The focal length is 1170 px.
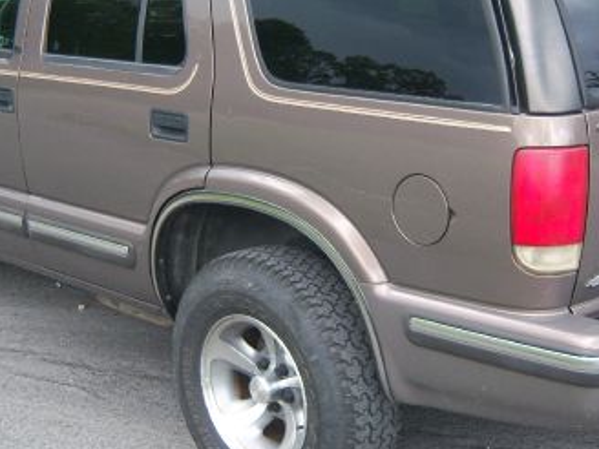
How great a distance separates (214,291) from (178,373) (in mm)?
381

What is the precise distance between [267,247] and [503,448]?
116cm

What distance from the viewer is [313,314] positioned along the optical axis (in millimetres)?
3345

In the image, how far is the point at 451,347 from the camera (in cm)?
309

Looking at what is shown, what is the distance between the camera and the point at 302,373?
3.38 m

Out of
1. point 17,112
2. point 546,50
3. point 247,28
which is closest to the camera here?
point 546,50

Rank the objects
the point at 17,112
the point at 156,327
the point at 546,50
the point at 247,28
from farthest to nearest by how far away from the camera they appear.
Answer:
1. the point at 156,327
2. the point at 17,112
3. the point at 247,28
4. the point at 546,50

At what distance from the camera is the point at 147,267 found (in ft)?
13.0

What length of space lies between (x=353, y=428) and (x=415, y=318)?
393 millimetres

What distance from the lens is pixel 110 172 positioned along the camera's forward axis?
4.01 metres

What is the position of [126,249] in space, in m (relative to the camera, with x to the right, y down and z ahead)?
(-0.59, 0.08, 4.00)

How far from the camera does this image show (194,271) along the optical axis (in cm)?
397

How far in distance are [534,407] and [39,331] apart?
2.77 metres

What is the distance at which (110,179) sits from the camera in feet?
13.2

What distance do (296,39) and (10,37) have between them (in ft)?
4.92

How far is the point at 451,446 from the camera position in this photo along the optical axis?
4095mm

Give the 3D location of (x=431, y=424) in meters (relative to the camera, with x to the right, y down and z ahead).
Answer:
(0.48, 0.72, 4.26)

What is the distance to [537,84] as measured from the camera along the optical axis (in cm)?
291

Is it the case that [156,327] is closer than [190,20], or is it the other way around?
[190,20]

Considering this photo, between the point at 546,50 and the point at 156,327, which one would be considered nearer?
the point at 546,50

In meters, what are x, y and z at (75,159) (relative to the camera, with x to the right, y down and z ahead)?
(-0.79, -0.23, 4.14)

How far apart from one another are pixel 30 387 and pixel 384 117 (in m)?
2.14

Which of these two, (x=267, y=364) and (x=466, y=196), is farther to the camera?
(x=267, y=364)
